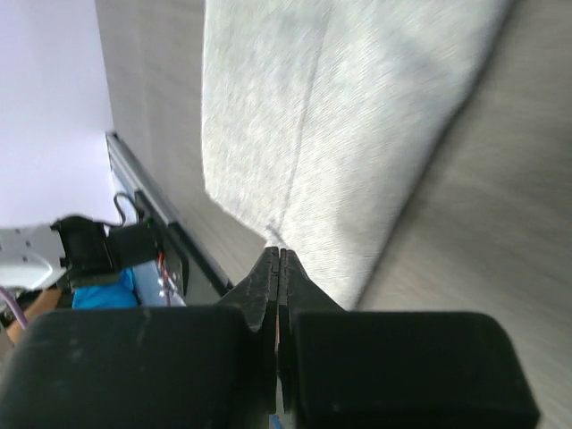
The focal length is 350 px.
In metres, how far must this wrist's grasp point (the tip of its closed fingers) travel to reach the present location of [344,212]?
0.05

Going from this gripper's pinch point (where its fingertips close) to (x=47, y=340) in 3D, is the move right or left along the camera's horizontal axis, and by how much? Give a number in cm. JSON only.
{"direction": "left", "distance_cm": 2.0}

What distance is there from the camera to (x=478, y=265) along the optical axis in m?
0.14

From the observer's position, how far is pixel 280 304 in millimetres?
85

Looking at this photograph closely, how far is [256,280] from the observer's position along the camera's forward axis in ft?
0.34

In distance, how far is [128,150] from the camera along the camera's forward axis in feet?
1.97

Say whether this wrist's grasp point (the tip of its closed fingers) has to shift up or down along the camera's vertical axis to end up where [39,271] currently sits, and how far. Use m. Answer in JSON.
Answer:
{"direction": "down", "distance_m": 0.045}

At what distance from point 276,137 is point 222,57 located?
72mm

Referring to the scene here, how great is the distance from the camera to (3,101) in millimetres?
581

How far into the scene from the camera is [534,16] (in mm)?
102

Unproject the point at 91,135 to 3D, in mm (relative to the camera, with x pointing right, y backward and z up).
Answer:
(-388, -688, 156)

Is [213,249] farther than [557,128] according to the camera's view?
Yes

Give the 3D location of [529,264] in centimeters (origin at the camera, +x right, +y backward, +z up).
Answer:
(8.4, -12.0, -1.7)

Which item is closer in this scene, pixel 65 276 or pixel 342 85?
pixel 342 85

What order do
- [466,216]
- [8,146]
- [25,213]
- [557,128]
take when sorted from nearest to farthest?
[557,128] → [466,216] → [8,146] → [25,213]

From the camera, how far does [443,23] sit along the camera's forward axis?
121mm

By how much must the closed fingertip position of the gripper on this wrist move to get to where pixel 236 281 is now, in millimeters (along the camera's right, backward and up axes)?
(-46, -188, -47)

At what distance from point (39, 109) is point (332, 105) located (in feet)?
2.14

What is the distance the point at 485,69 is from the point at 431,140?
0.03 m

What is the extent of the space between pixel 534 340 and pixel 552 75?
0.09m

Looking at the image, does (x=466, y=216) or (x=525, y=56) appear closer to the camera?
(x=525, y=56)

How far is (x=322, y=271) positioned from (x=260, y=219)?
6.6cm

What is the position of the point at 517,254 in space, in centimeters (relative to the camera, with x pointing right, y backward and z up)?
(8.1, -12.2, -1.4)

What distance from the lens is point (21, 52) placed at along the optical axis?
0.56 metres

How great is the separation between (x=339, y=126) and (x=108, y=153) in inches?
26.92

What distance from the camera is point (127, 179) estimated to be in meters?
0.63

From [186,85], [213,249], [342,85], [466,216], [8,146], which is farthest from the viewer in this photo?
[8,146]
